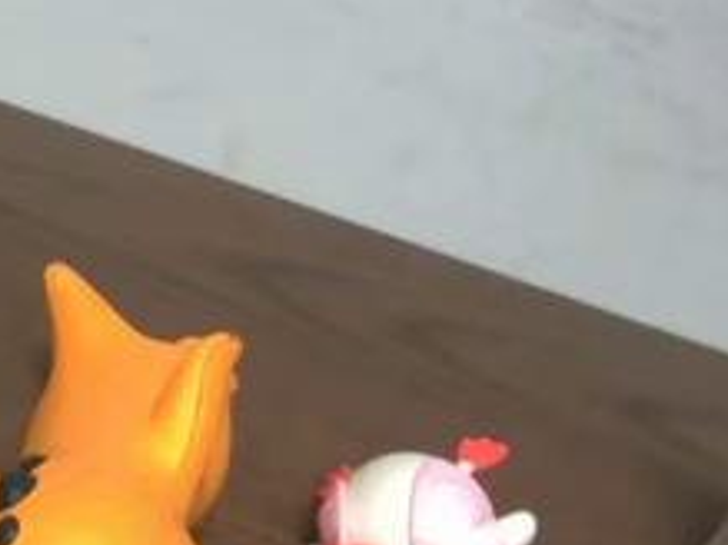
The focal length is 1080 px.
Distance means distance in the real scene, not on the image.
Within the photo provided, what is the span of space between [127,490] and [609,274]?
1.370 feet

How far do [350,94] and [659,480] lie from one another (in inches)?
9.66

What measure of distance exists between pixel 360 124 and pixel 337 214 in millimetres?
55

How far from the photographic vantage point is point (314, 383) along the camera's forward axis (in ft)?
1.531

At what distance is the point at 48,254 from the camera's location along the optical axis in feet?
1.576

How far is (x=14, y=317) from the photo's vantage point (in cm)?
42.4

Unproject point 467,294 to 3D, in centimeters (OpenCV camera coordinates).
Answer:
(5.1, 1.3, 60.6)

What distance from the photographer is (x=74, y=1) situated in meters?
0.585

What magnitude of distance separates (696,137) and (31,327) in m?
0.350

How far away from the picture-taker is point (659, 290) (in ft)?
2.097

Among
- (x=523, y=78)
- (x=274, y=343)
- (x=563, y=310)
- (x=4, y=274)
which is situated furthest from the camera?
(x=563, y=310)

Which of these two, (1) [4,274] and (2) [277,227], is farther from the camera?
(2) [277,227]

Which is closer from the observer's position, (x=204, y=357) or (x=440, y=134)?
(x=204, y=357)

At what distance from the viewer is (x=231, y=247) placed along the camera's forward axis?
1.804 feet

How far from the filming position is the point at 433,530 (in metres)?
0.330

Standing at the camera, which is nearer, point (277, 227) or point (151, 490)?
point (151, 490)

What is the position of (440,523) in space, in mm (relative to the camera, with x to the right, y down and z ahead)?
(22, 76, 333)

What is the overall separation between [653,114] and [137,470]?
39.2 cm

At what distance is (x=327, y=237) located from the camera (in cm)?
60.3

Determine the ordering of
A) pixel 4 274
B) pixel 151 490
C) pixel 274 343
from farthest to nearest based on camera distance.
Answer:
pixel 274 343 > pixel 4 274 > pixel 151 490

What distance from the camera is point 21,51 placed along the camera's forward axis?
1.968ft

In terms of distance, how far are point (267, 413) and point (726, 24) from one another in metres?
0.297

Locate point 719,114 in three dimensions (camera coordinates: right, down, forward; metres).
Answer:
(0.167, -0.075, 0.590)
